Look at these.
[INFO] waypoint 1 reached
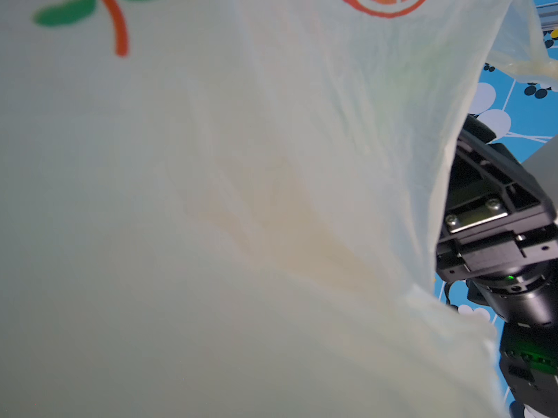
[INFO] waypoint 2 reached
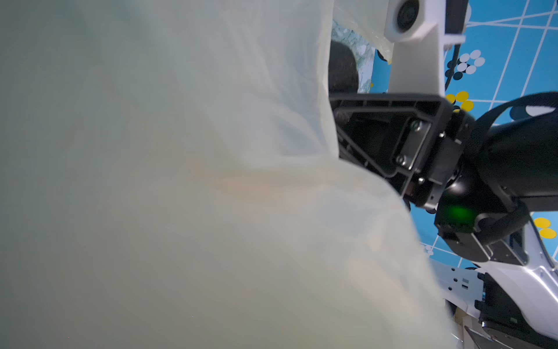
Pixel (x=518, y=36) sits 47.6 cm from the camera.
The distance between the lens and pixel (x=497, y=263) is 19.2 cm.
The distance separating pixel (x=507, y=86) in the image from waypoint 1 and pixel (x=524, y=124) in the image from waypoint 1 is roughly 10.1 cm.
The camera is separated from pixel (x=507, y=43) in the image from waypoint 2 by 49.0 cm.
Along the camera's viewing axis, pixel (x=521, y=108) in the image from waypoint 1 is 51.7 cm out.
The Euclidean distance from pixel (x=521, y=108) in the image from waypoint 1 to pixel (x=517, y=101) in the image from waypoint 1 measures 1.9 cm.
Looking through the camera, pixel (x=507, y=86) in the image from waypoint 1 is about 53.1 cm away.
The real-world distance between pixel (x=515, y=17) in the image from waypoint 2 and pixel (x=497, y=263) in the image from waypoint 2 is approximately 61.3 cm.
